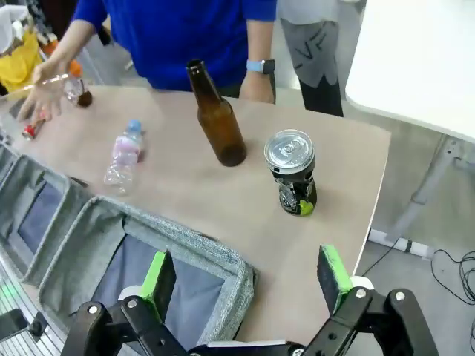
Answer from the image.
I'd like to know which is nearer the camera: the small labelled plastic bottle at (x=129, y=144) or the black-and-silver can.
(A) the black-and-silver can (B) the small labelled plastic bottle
A
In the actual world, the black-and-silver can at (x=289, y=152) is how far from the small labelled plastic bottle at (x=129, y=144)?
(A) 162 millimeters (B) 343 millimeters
B
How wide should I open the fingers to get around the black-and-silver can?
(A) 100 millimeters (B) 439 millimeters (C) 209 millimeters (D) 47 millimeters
D
